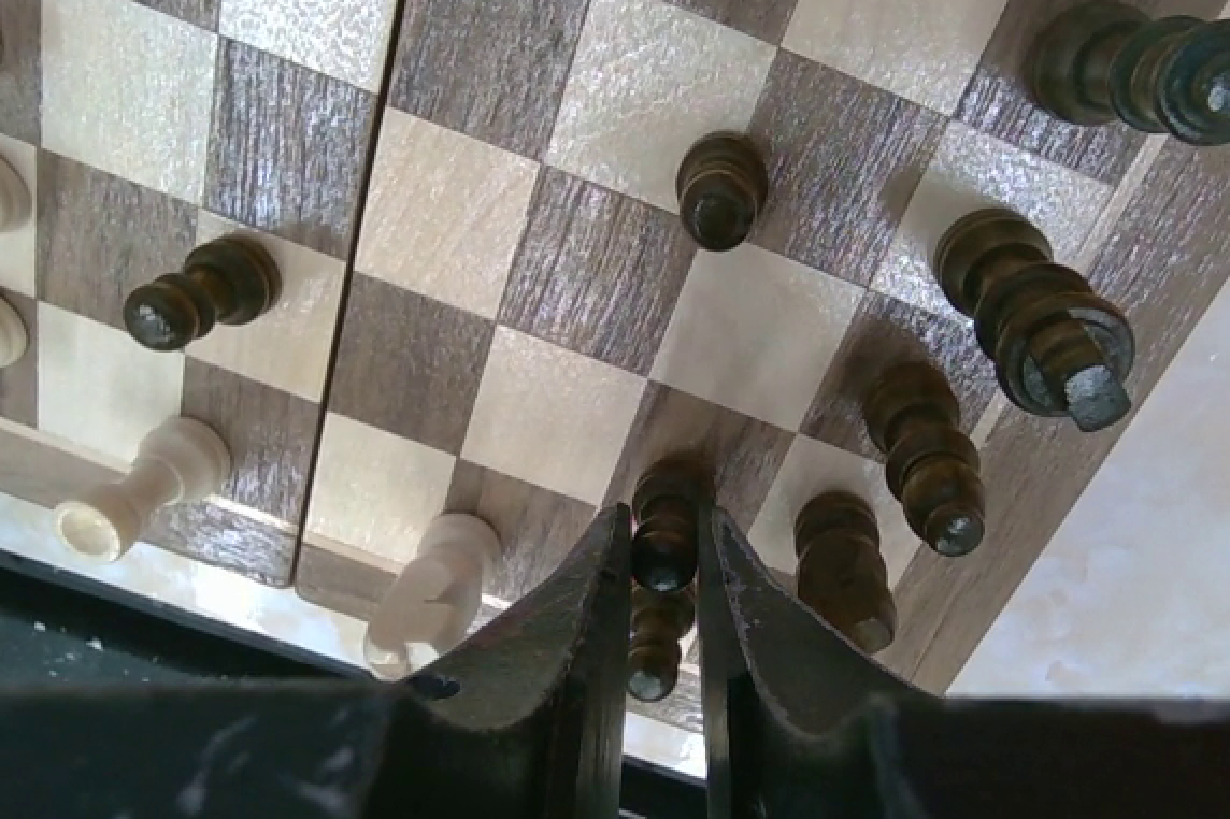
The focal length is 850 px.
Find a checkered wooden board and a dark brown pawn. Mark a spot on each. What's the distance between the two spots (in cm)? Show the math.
Checkered wooden board: at (207, 74), depth ~ 14.0 cm
Dark brown pawn: at (226, 282), depth ~ 14.4 cm
Gap in the image plane ~ 3.5 cm
Depth gap = 14.4 - 14.0 = 0.4 cm
Total distance = sqrt(gap in the image plane**2 + depth gap**2) = sqrt(3.5**2 + 0.4**2) = 3.5 cm
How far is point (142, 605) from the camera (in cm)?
23.5
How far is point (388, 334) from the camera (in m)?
0.159
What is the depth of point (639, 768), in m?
0.248
